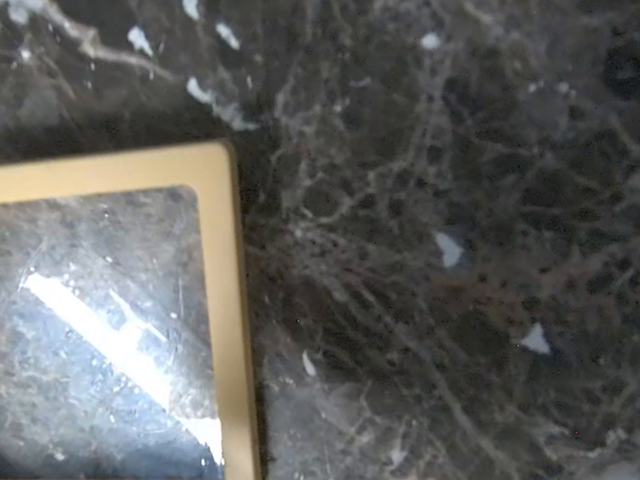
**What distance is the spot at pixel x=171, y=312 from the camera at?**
About 0.122 metres

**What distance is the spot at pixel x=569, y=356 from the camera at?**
About 0.132 metres

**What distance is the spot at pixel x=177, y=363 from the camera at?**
About 0.125 metres

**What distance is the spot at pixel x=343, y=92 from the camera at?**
About 0.117 metres

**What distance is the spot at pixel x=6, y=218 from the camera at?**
About 0.115 metres

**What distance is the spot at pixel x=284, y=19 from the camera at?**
About 0.113 metres

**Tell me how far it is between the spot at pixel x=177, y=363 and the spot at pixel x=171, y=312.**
About 0.013 metres

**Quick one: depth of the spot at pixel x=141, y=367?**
About 0.124 metres

